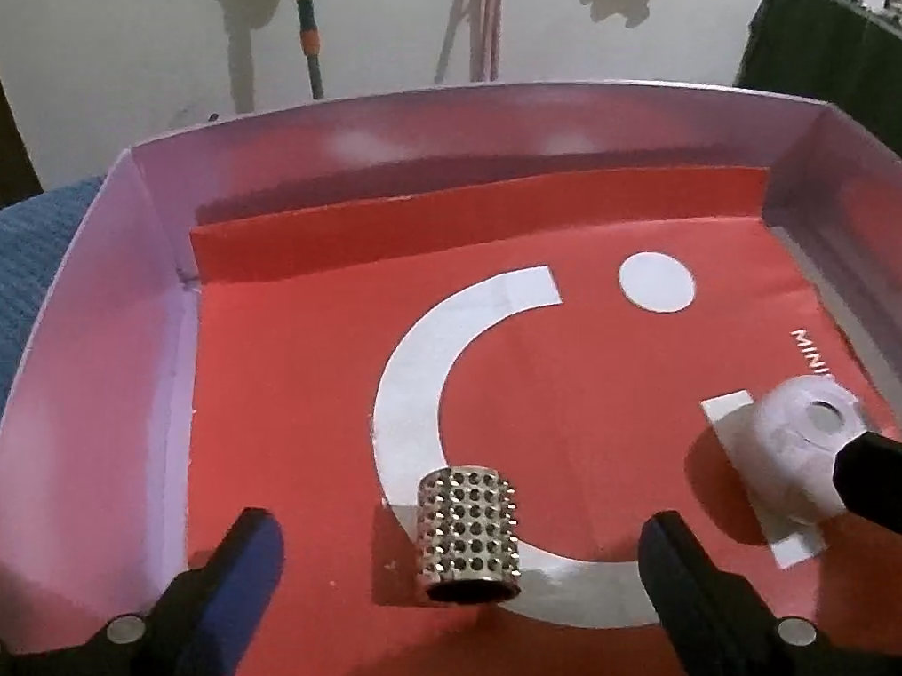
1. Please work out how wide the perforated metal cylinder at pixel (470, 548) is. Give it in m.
~0.024 m
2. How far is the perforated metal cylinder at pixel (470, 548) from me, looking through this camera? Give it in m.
~0.120 m
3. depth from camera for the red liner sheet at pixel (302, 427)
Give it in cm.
~16.8 cm
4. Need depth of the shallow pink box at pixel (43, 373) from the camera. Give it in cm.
~10.3 cm
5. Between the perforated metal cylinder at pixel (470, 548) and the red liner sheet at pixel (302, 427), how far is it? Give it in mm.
~74 mm
